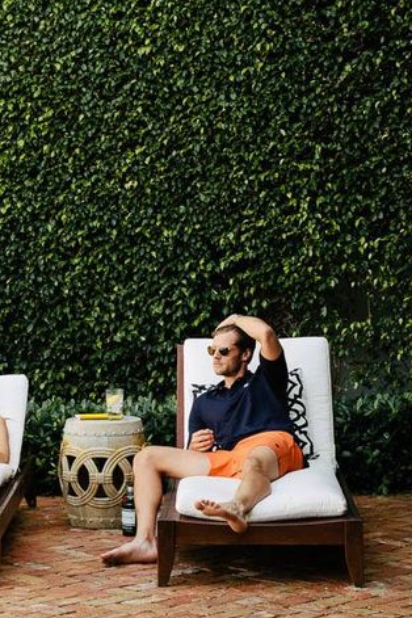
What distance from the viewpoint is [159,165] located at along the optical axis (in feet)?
28.8

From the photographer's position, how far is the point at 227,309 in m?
8.86

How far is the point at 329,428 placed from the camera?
24.0 feet

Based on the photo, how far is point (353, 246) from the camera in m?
8.78

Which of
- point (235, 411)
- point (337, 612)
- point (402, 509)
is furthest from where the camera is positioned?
point (402, 509)

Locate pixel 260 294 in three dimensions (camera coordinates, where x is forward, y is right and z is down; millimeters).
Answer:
(8899, 390, -108)

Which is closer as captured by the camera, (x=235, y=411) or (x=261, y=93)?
(x=235, y=411)

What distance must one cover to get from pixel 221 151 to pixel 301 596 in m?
3.77

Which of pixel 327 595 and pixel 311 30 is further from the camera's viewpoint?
pixel 311 30

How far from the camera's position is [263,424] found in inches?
266

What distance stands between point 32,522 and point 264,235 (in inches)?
103

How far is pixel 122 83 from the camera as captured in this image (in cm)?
878

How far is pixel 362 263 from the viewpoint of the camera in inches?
348

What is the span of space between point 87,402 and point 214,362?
2193 millimetres

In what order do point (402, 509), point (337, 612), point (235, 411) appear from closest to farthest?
1. point (337, 612)
2. point (235, 411)
3. point (402, 509)

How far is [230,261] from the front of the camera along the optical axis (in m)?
8.77

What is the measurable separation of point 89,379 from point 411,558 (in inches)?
122

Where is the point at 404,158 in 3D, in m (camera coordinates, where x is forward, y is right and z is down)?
(8.71, 1.40, -1.07)

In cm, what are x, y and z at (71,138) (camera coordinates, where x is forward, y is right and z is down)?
(880, -98, -124)

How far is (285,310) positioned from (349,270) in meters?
0.56

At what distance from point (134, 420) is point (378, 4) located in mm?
3426

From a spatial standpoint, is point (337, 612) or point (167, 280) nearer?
point (337, 612)

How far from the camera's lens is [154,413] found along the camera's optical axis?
8.39m
